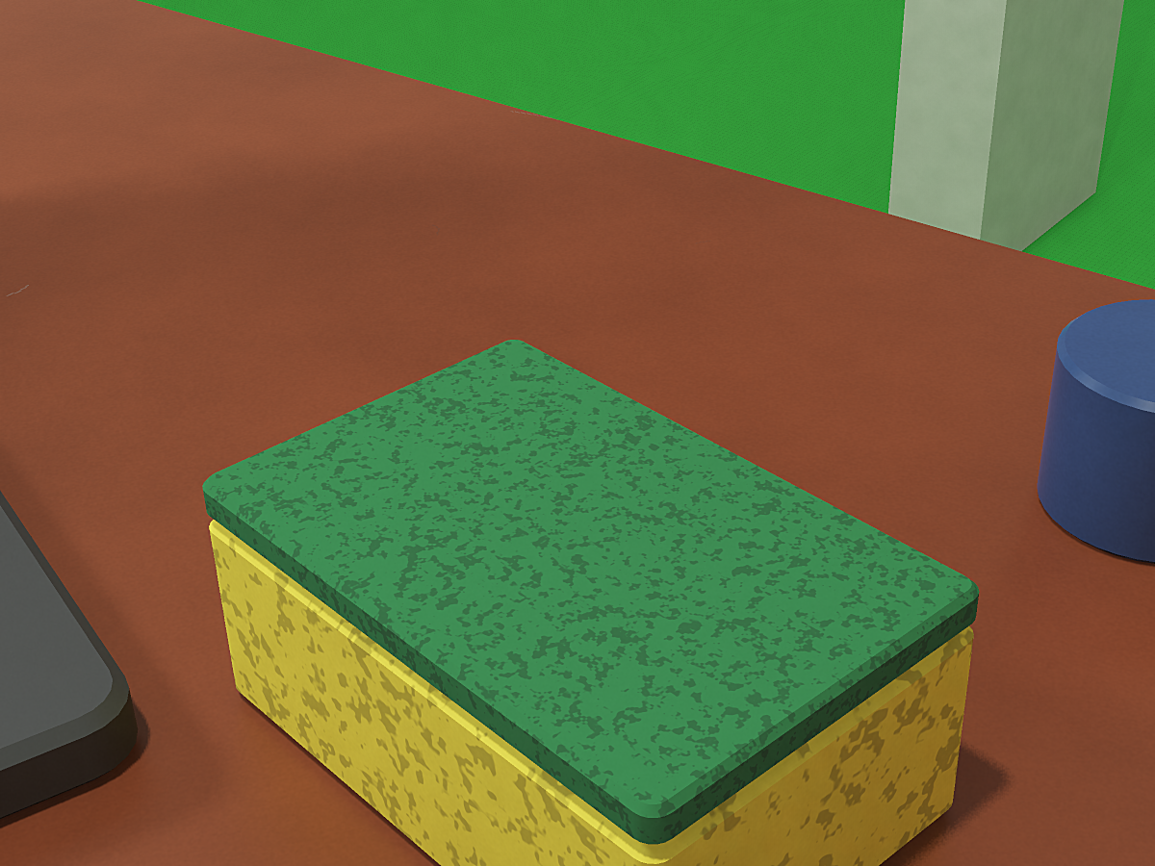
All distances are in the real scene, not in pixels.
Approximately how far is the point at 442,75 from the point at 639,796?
112.69 inches

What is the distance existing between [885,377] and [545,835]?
0.161 metres

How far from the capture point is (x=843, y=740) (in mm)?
210

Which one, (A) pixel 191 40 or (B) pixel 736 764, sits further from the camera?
(A) pixel 191 40

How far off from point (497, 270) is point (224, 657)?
13.7 cm

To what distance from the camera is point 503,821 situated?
0.700 ft

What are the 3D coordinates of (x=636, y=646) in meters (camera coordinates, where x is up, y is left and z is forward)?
(-0.026, -0.007, 0.211)

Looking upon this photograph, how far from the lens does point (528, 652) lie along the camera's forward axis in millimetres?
211

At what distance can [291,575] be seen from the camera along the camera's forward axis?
0.764 feet

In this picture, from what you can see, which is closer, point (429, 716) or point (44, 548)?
point (429, 716)

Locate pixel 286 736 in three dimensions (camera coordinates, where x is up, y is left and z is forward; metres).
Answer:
(-0.045, 0.043, 0.257)

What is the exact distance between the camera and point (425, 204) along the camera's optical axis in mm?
415

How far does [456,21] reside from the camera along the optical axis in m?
3.199

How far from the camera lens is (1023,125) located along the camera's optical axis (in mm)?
2212

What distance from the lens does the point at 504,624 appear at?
0.215 meters

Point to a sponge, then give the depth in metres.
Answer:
(587, 631), 0.214 metres

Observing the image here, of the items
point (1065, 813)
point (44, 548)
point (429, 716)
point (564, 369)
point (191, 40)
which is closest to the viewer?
point (429, 716)

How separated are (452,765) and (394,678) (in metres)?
0.013
